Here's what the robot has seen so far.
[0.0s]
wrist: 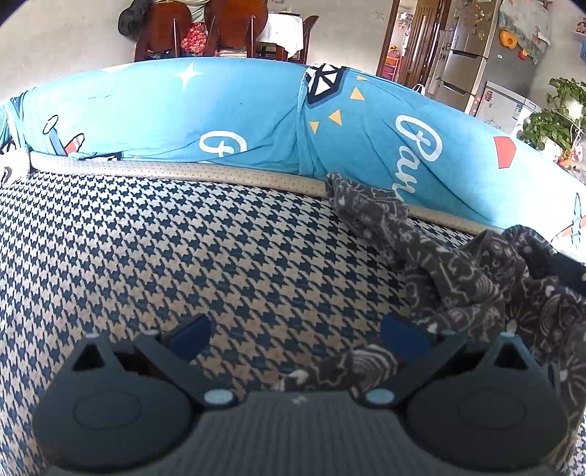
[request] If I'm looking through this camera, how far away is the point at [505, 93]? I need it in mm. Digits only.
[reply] 1238
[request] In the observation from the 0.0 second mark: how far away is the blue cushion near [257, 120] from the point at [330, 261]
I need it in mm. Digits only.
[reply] 227
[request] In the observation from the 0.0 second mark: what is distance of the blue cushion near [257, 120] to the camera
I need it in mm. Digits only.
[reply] 355
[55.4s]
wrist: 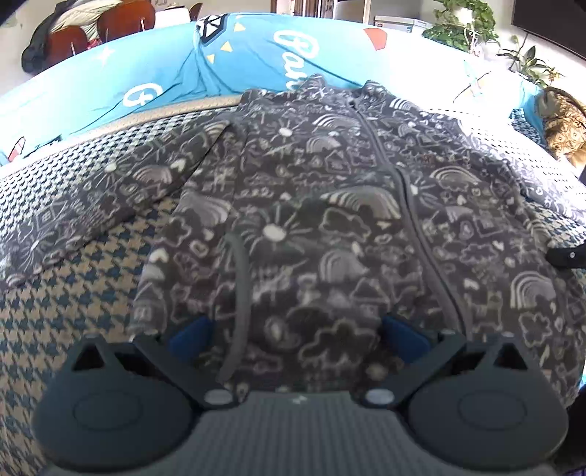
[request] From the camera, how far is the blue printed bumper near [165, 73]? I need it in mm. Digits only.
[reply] 359
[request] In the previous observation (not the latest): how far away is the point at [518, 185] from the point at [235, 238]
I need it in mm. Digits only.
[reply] 484
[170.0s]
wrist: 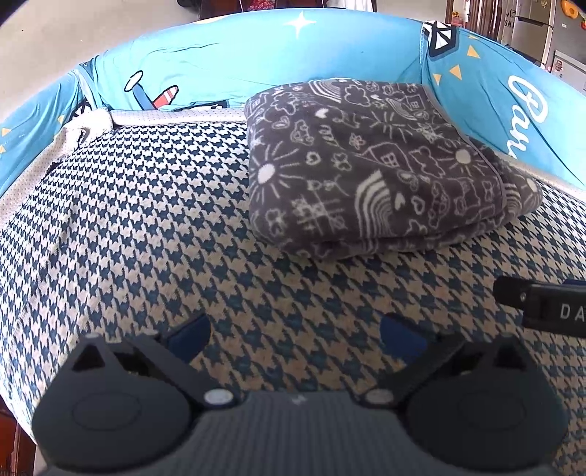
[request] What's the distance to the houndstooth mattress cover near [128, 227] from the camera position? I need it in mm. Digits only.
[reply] 263
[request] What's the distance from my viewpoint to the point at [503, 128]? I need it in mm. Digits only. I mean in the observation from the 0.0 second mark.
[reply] 1325
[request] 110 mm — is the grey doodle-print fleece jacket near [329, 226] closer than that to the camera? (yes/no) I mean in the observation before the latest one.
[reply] no
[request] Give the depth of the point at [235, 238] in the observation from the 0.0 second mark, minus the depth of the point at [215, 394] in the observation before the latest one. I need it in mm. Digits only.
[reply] 241
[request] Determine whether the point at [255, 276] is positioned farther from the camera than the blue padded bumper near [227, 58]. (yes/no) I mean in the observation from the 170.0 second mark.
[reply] no
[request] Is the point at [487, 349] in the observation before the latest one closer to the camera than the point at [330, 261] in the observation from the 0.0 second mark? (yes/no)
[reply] yes
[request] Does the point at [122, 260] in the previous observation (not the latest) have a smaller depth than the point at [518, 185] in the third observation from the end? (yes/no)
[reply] yes
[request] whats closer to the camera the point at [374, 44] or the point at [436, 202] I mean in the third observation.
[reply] point at [436, 202]
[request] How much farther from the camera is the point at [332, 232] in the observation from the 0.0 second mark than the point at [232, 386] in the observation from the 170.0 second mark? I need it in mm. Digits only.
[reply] 157
